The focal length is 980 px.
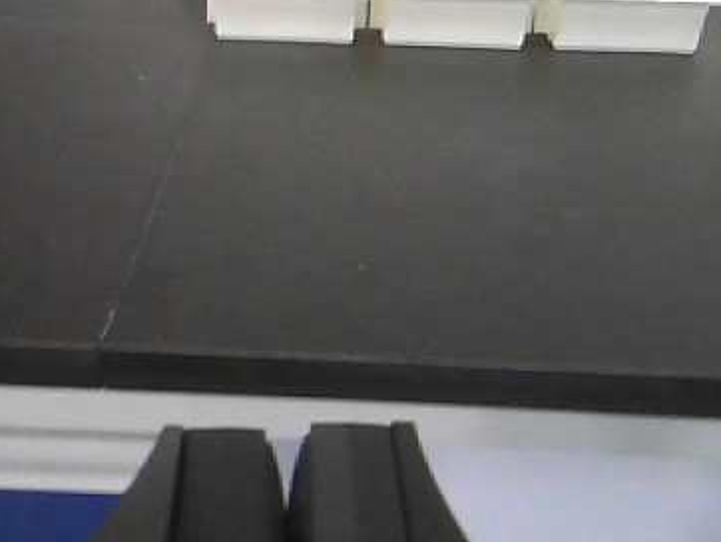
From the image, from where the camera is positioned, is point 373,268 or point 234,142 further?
point 234,142

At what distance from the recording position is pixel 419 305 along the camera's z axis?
0.493 meters

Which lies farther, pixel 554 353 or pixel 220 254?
pixel 220 254

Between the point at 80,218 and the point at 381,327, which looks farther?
the point at 80,218

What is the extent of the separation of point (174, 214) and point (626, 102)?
40.1 cm

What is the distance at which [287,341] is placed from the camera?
1.496 feet

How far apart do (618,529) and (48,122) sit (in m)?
0.668

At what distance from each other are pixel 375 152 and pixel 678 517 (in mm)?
539

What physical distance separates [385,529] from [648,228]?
517 mm

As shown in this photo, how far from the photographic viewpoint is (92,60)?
0.822 metres

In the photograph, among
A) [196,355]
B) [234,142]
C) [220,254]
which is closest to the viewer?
[196,355]

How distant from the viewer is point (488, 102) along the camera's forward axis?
0.782 metres

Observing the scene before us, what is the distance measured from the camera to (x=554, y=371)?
451 millimetres

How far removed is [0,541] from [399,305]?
0.826 feet

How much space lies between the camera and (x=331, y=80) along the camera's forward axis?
31.89 inches

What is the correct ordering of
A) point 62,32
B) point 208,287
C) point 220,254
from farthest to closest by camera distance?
point 62,32 > point 220,254 > point 208,287

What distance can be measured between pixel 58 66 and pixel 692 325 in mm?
554

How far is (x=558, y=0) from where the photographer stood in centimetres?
89.3

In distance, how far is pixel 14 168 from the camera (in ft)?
2.009

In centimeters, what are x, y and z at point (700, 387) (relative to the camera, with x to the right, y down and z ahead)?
(15.0, 5.2, 45.6)

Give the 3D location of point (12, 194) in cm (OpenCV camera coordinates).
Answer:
(-20.9, -4.6, 57.9)

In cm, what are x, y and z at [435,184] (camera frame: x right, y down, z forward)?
(4.7, -5.5, 62.9)

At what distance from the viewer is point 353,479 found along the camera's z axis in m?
0.107
